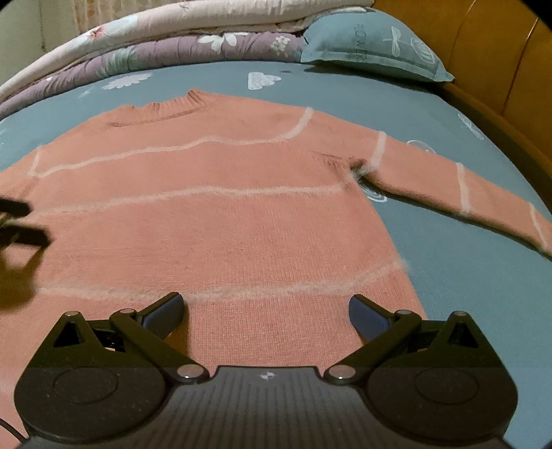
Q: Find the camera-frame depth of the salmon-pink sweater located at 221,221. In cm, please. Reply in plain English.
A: Estimated at 18.1 centimetres.
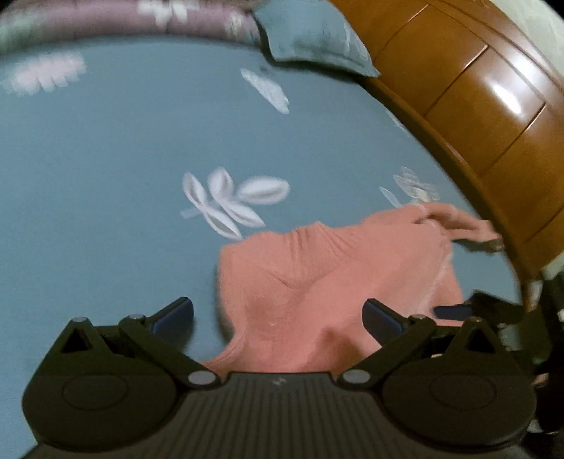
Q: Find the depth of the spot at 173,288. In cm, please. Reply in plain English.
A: Estimated at 16.6 centimetres.
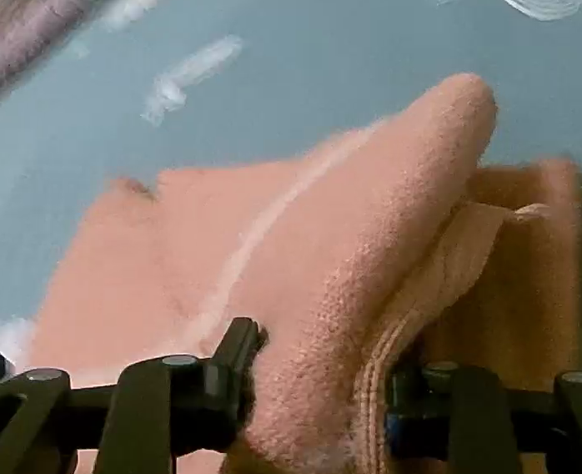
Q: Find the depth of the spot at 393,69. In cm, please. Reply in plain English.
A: Estimated at 33.1 centimetres.
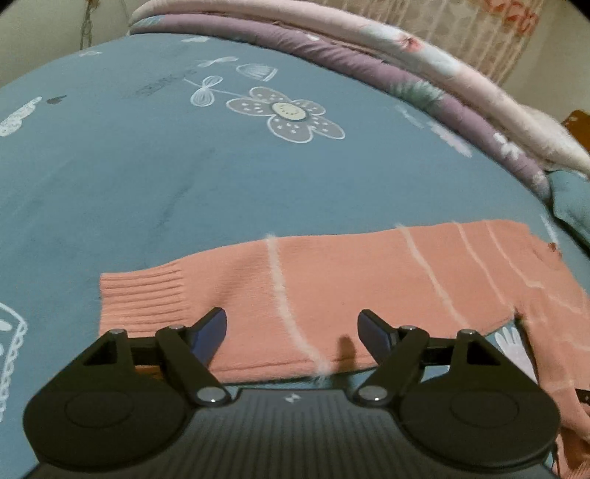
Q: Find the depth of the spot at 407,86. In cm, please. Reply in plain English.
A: Estimated at 65.2 centimetres.
